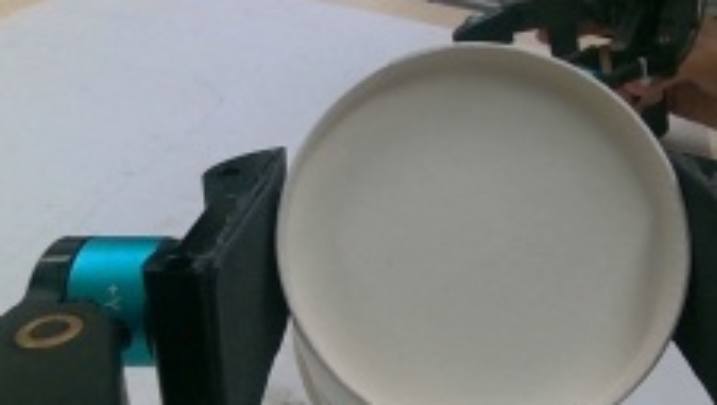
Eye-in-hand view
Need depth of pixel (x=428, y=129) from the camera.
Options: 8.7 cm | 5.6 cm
8.7 cm
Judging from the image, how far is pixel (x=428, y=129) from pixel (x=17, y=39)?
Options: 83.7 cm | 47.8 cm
47.8 cm
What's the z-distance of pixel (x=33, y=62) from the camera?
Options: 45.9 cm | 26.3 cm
45.9 cm
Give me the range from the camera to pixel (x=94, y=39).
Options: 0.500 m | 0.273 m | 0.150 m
0.500 m
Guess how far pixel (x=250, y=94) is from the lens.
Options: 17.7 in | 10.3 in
17.7 in
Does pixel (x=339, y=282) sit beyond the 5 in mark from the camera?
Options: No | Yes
No
